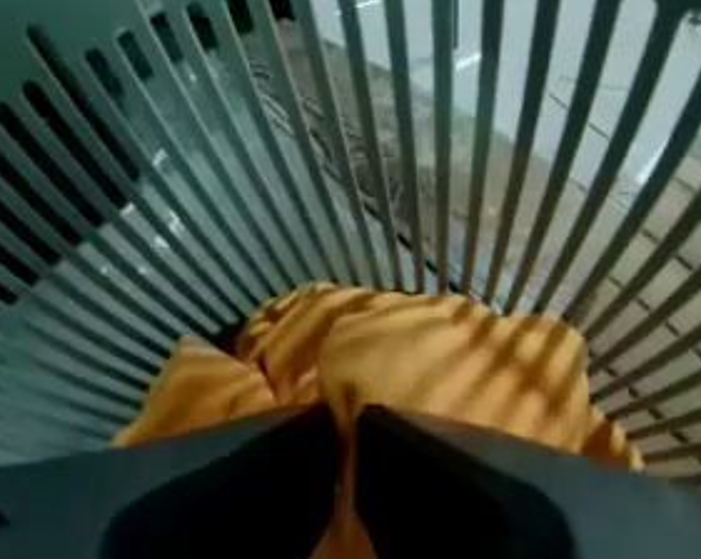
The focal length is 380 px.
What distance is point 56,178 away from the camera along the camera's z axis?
0.316 m

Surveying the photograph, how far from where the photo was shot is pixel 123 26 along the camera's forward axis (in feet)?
0.284

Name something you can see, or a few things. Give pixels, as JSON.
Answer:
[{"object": "crumpled orange cloth garment", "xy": [425, 358]}]

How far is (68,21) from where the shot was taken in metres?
0.080

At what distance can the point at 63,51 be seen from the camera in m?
0.086

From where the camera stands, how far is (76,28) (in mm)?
83
